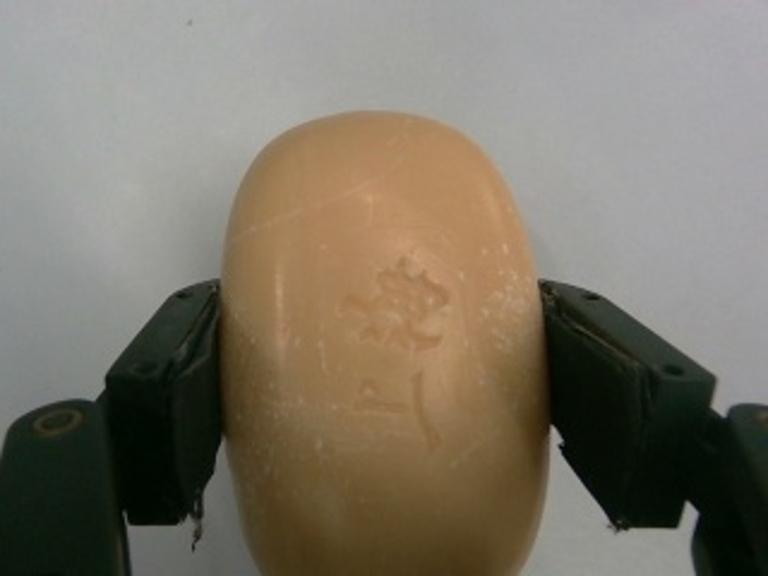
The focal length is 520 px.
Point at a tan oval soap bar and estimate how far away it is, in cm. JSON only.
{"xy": [385, 380], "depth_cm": 7.4}
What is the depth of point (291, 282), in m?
0.079
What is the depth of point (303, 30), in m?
0.164
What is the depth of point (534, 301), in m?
0.085
